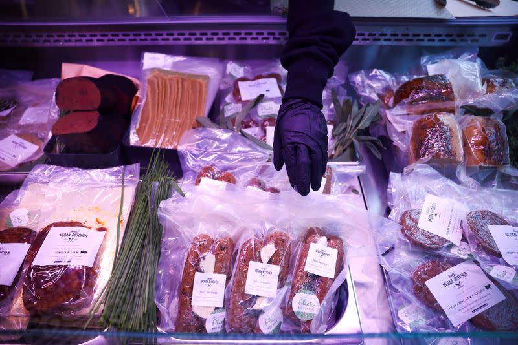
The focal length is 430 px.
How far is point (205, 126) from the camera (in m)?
0.857
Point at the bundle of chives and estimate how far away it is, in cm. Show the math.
Location: (138, 258)
Edges: (121, 329), (161, 157)
Apparent span = √((161 - 121)² + (329 - 157)²) = 177 px
True span ≈ 26.0 cm
Distance from the camera = focal length × true span / apparent span = 430 × 26.0 / 177 = 63.2 cm
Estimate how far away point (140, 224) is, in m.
0.682
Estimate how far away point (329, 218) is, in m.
0.669
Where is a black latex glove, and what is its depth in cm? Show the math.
Location: (301, 144)
Edges: (297, 99), (305, 194)
Apparent span = √((305 - 297)² + (194 - 99)²) = 95 px
True span ≈ 14.4 cm
Distance from the camera = focal length × true span / apparent span = 430 × 14.4 / 95 = 65.2 cm
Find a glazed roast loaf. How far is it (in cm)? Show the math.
Location: (57, 280)
Edges: (54, 313), (63, 221)
Apparent span = √((63 - 54)² + (313 - 221)²) = 92 px
True span ≈ 12.7 cm
Distance from the camera = focal length × true span / apparent span = 430 × 12.7 / 92 = 59.4 cm
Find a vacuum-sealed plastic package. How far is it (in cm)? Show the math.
Location: (76, 233)
Edges: (52, 324), (92, 170)
Apparent span = √((92 - 52)² + (324 - 170)²) = 159 px
True span ≈ 23.6 cm
Distance from the camera = focal length × true span / apparent span = 430 × 23.6 / 159 = 63.8 cm
